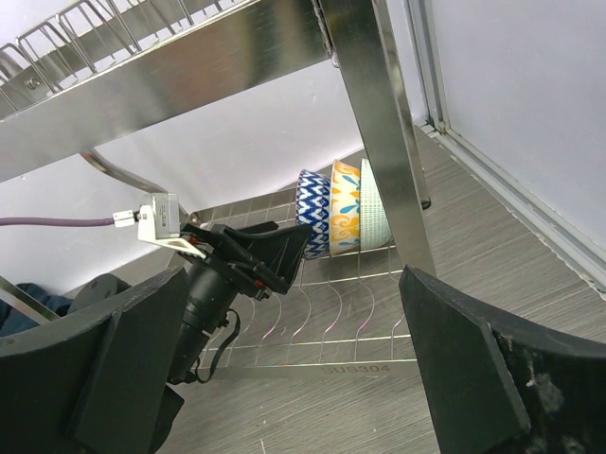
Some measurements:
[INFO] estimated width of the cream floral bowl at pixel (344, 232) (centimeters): 3.2
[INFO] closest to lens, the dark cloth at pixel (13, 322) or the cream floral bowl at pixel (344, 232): cream floral bowl
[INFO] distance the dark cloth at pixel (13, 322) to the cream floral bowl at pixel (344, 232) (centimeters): 67.7
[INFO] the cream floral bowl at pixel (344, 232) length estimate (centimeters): 10.2
